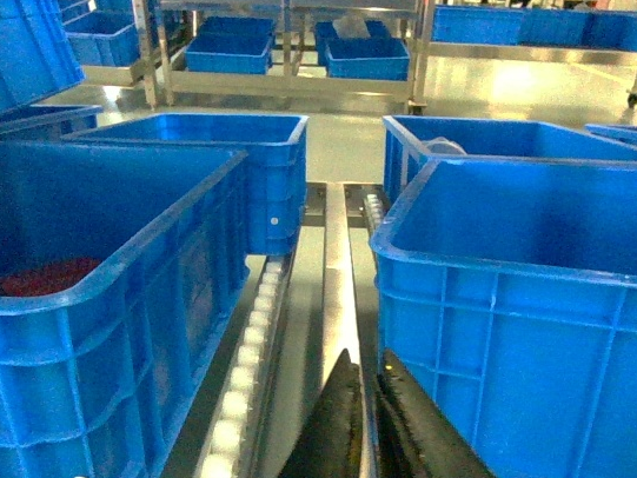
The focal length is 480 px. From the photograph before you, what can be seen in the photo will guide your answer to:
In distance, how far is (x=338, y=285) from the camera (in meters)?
0.603

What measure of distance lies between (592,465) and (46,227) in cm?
67.8

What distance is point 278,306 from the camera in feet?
1.913

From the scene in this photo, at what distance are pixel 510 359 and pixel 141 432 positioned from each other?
0.761 feet

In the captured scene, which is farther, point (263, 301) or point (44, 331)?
point (263, 301)

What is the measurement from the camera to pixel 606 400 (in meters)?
0.269

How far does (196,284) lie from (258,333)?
0.139 m

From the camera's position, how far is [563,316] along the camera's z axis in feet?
0.845

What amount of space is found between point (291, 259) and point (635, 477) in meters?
0.484

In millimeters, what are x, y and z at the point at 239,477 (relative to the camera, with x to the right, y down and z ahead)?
(-59, 178, 346)

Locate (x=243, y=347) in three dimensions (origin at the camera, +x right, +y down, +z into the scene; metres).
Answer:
(-0.078, 0.114, 0.490)

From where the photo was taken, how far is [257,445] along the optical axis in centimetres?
37.7

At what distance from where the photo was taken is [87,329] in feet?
0.745

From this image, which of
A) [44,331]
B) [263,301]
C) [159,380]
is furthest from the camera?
[263,301]

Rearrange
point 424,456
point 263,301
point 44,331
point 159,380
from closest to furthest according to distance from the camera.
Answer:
point 424,456 → point 44,331 → point 159,380 → point 263,301

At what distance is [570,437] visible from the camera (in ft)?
0.932

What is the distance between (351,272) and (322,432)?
56.3 cm

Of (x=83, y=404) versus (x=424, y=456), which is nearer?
(x=424, y=456)

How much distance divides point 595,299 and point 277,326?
365mm

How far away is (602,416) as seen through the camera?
0.898 feet

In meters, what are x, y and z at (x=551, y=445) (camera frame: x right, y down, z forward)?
(0.147, 0.131, 0.290)

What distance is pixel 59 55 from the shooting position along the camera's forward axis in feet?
2.903

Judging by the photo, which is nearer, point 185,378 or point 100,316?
point 100,316
